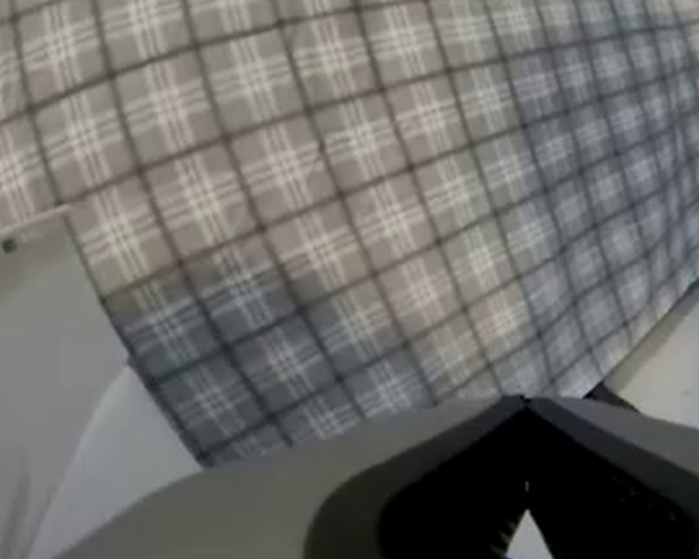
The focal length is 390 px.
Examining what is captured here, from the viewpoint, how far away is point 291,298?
14.94 inches

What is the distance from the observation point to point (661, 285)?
17.97 inches

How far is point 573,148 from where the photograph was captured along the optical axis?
376mm

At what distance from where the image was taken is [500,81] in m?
0.342

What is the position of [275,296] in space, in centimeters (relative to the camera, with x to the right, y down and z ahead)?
(-6.8, 1.6, 37.7)

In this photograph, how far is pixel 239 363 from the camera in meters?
0.385

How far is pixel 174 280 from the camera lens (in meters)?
0.356

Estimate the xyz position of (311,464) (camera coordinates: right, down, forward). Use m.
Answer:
(-0.010, 0.040, 0.087)

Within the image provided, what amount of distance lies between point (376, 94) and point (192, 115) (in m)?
0.160

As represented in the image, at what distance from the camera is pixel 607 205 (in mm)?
401

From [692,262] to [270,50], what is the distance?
0.671 metres

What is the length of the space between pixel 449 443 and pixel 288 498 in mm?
36

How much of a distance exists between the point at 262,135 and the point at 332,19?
0.390ft

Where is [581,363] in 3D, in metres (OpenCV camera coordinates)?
(0.288, 0.119, 0.443)

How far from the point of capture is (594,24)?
338 millimetres

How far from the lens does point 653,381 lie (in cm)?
44.3

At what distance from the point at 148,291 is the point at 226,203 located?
103mm

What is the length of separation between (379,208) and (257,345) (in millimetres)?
171
